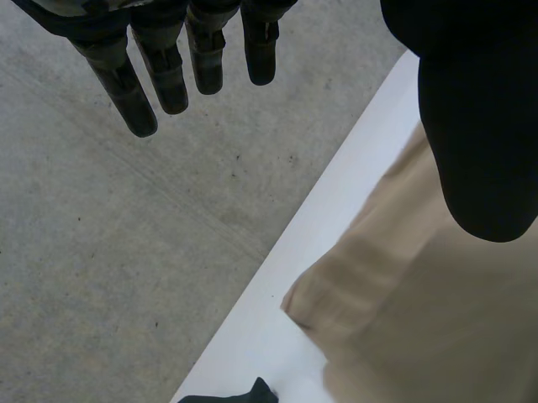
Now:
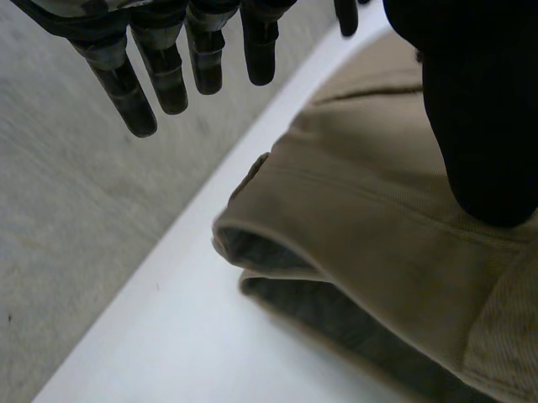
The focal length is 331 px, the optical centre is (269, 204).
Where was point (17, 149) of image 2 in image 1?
[157, 191]
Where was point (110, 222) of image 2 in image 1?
[224, 245]
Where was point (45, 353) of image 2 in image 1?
[182, 354]
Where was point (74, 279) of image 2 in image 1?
[200, 293]
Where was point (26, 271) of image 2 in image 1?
[166, 287]
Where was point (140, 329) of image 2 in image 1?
[266, 328]
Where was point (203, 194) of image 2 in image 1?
[298, 217]
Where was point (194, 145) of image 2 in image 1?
[287, 175]
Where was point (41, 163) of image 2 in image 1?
[173, 200]
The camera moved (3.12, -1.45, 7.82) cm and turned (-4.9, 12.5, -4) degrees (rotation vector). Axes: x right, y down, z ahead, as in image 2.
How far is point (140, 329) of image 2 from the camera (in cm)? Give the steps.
Same point in image 1: (266, 328)
Lens distortion: small
With the camera's turn undone = (266, 328) rotated by (4.9, -12.5, 4) degrees = (186, 297)
Disparity in x = 186 - 140 = 46 px
Pixels from centre = 186 - 269 = -83 px
Depth = (focal length · move right - pixels from centre · move ahead) / disparity = (331 · 3.12 - (-83) · 7.82) / 46 = (1032.72 - (-649.06)) / 46 = 1681.78 / 46 = 36.6 cm
